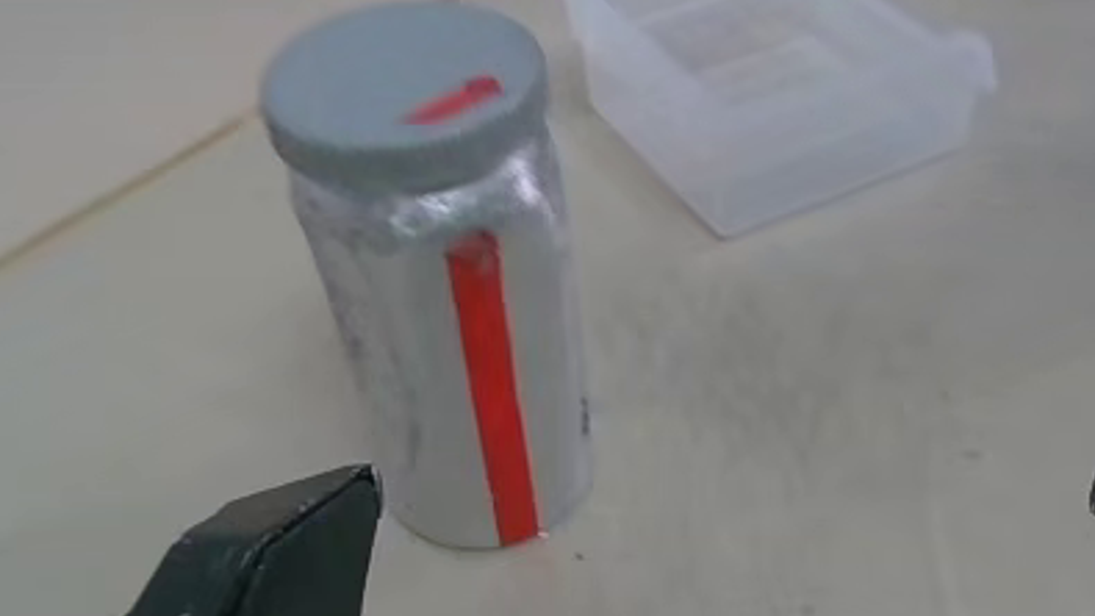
| the silver cylindrical jar real-world length | 0.114 metres. |
| the silver cylindrical jar grasp width | 0.046 metres. |
| distance camera to the silver cylindrical jar | 0.184 metres. |
